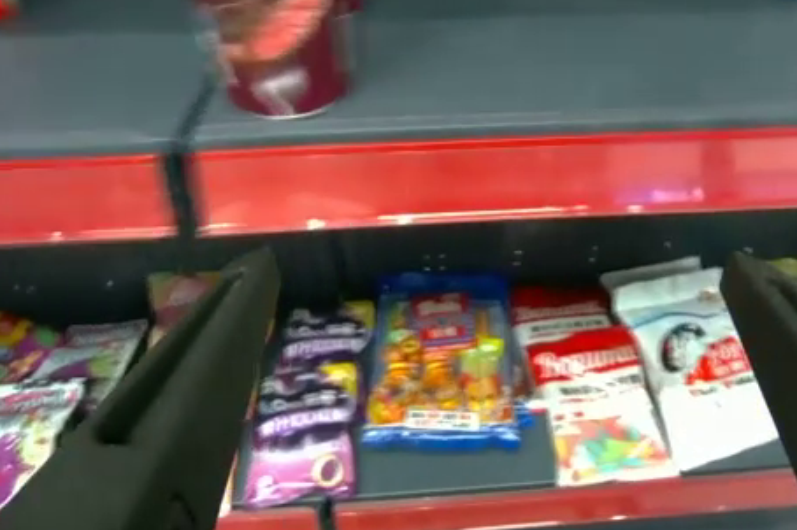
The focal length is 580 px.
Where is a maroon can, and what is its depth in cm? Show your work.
Position in the image: (272, 7)
Edges: (215, 47), (339, 32)
Size in pixels = √((339 − 215)² + (47 − 32)²) = 125 px
True size ≈ 5.8 cm
Depth = focal length × true size ÷ size in pixels = 580 × 5.8 ÷ 125 = 26.9 cm
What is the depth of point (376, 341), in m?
0.676
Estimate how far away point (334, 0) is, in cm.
27.4
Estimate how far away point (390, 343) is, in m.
0.669
